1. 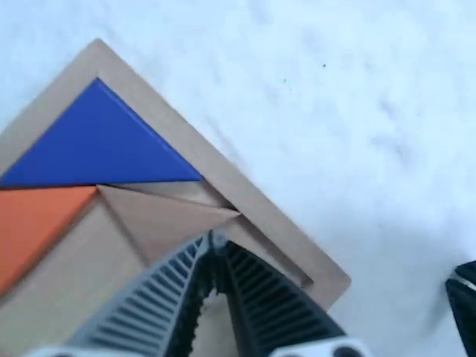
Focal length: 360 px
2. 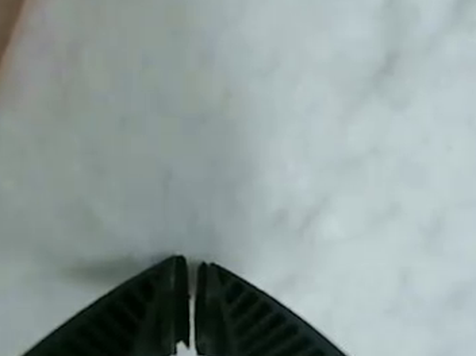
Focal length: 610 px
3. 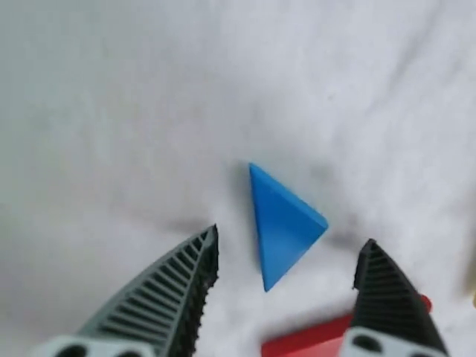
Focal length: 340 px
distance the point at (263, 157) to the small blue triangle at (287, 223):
2.3 cm.
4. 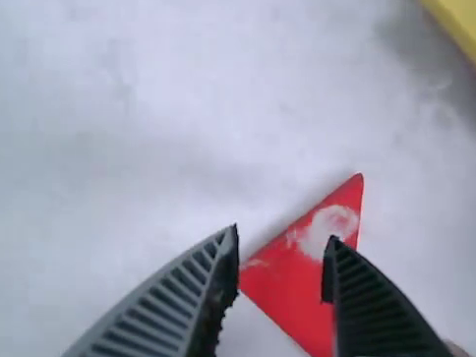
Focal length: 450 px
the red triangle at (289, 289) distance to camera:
18.3 cm.
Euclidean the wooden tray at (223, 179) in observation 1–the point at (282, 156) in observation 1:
2.1 cm.
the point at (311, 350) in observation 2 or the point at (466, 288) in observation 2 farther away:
The point at (466, 288) in observation 2.
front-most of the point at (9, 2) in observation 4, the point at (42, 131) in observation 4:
The point at (9, 2) in observation 4.
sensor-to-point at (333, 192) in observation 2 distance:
11.8 cm.
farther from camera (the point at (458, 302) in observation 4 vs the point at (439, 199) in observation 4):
The point at (458, 302) in observation 4.
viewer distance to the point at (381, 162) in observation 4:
15.7 cm.
